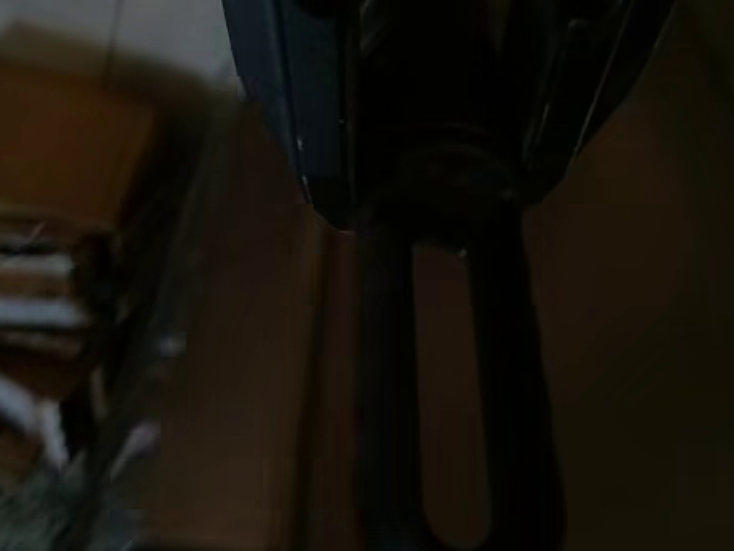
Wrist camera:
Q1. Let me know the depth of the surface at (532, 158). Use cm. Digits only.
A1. 8.3

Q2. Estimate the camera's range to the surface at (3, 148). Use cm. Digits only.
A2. 91.6

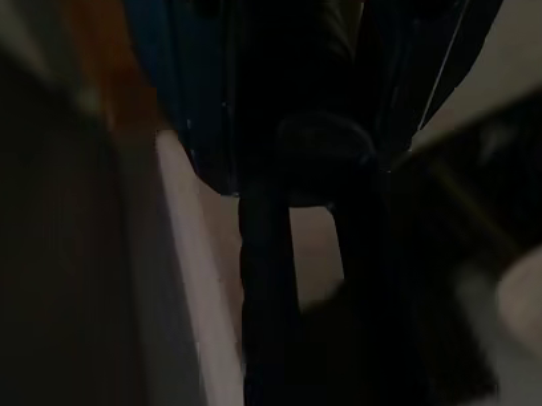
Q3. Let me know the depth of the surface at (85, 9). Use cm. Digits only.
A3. 85.1

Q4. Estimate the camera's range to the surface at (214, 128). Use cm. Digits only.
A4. 8.1

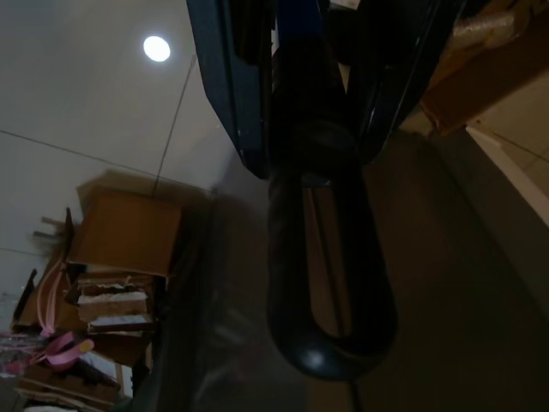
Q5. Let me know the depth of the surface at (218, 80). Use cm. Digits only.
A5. 6.8

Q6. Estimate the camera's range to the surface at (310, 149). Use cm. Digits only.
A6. 7.8

